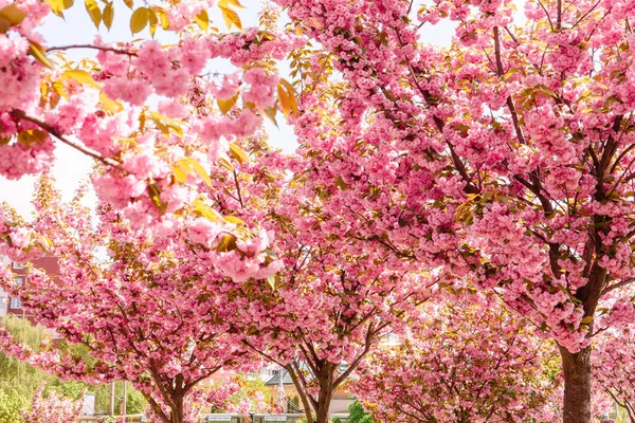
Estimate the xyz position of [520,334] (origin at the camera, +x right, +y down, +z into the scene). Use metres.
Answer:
(3.94, 2.40, 11.18)

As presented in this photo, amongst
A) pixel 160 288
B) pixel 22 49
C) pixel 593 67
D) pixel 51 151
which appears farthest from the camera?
pixel 160 288

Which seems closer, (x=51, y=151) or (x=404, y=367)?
(x=51, y=151)

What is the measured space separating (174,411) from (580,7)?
9.50 m

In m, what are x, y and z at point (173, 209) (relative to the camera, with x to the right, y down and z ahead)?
(-0.68, -0.01, 2.69)

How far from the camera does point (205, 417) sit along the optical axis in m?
22.4

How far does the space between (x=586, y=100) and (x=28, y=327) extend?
38.4 metres

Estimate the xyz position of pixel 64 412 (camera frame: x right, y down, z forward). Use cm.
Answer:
(-906, 721, 2053)

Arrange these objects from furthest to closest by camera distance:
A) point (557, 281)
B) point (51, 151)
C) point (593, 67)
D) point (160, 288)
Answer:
point (160, 288) → point (593, 67) → point (557, 281) → point (51, 151)

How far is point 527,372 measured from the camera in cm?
1127

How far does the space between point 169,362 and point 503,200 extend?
8046 mm

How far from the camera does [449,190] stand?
5742 mm

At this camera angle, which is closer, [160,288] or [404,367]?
[160,288]

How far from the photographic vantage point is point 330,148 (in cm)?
669

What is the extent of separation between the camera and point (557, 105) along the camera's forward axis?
231 inches

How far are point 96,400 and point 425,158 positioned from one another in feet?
144

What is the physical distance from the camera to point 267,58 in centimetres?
608

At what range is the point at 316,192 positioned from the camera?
695 centimetres

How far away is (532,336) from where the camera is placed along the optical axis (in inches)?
451

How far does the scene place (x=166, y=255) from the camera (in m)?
10.6

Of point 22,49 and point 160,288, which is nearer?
point 22,49

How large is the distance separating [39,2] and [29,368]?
3596 cm

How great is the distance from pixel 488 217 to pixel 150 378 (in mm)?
9308
